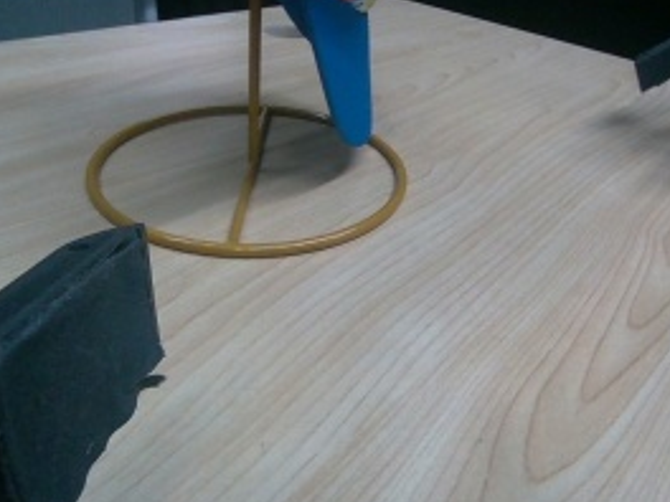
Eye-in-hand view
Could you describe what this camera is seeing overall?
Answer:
The view looks across a pale surface with a wood-grain pattern. A thin golden-brown stand with a ring-shaped base rests on it, and a smooth blue item hangs down beside the upright rod. Dark gripper fingers show at the left and right edges, and the background is dim.
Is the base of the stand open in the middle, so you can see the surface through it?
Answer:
Yes, the base is an open ring with a bar across it.
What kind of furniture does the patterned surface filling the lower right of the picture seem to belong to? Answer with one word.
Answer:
Table
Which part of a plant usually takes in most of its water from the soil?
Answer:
The roots
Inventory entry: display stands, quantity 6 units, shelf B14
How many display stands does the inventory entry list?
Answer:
The entry lists 6 units.
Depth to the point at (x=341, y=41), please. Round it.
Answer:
9 inches
